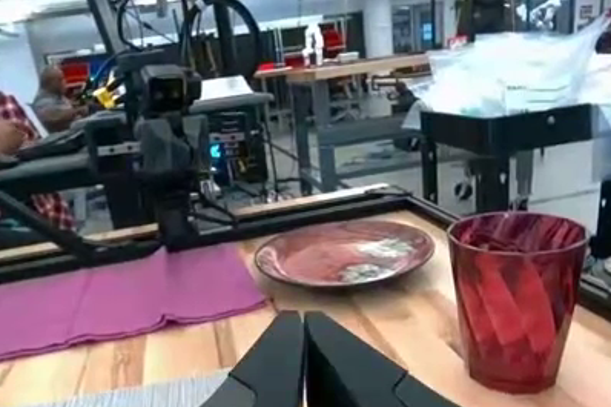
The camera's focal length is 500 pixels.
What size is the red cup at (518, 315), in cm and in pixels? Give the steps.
Real span ≈ 13.6 cm
Edges: (518, 212), (518, 392)
Apparent span = 392 - 212 = 180 px
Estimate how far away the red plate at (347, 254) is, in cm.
57.8
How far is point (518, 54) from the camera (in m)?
0.941
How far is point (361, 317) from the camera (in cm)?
48.5
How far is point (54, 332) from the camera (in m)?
0.539
